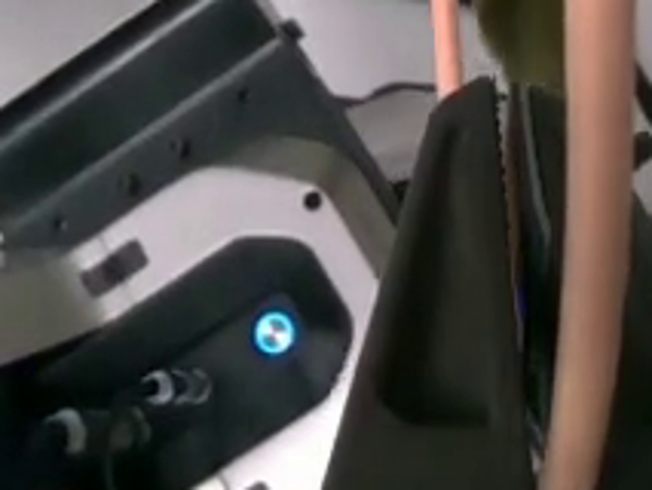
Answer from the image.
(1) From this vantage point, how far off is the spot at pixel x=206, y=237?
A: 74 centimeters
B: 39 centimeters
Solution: B: 39 centimeters
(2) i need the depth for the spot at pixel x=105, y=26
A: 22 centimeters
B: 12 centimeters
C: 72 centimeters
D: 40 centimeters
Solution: D: 40 centimeters
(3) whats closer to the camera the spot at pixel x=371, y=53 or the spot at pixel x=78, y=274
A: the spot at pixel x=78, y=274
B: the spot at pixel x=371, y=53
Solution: A: the spot at pixel x=78, y=274
